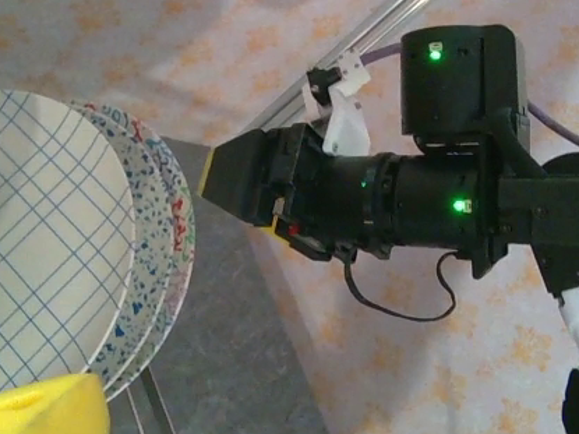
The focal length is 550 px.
Measure how far the speckled plate at column 154, row 261 is from the gripper's fingertips. A rough figure will do.
Answer:
roughly 307 millimetres
